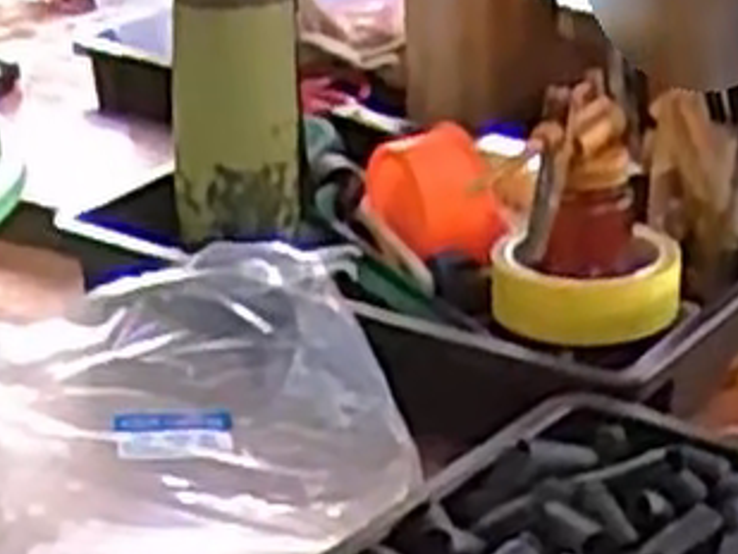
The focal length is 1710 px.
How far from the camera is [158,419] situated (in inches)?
29.91

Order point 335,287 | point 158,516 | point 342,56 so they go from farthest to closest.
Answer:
1. point 342,56
2. point 335,287
3. point 158,516

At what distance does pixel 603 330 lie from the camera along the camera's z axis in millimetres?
849

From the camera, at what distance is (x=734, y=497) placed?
26.32 inches

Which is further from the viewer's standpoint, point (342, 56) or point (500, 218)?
point (342, 56)

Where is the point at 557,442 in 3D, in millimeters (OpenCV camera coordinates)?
(78, 69, 713)

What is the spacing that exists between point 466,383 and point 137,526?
0.575 ft

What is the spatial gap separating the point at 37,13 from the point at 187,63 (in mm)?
647

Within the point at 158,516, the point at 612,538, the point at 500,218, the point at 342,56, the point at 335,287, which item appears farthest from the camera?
the point at 342,56

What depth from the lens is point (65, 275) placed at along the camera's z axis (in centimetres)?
103.0

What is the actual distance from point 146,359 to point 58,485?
8.1 cm

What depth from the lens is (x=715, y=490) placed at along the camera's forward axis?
672mm

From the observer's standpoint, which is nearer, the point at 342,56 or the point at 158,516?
the point at 158,516

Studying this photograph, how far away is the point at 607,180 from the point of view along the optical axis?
0.859m

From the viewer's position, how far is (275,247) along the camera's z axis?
2.736 feet

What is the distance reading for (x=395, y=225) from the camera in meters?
1.016

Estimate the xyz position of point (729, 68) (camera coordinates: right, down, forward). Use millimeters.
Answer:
(270, -156, 1304)

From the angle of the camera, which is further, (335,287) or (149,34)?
(149,34)

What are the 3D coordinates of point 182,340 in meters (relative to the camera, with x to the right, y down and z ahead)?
(-0.086, 0.029, 0.790)

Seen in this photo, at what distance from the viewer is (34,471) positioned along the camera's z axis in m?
0.734

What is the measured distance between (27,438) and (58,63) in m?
0.668

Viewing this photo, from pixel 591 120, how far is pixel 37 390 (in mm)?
297
